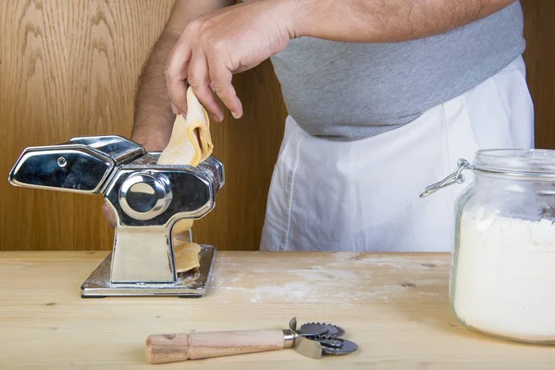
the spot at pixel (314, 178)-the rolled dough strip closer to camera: The rolled dough strip.
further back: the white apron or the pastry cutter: The white apron.
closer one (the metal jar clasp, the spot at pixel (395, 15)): The metal jar clasp.
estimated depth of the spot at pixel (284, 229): 5.1 ft.
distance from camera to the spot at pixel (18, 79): 5.8 ft.
